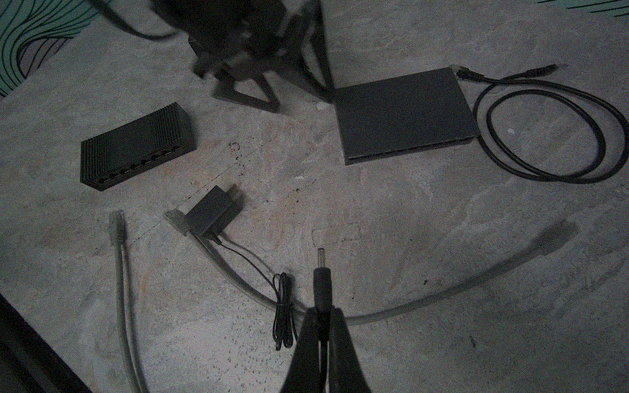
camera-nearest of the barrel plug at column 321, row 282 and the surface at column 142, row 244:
barrel plug at column 321, row 282
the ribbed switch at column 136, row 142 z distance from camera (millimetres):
304
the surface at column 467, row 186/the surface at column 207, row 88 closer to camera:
surface at column 467, row 186
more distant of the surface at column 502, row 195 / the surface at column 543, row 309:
surface at column 502, row 195
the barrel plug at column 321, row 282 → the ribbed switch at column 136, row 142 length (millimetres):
348
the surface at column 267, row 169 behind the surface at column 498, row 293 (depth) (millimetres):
78
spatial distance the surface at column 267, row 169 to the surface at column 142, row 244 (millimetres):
178
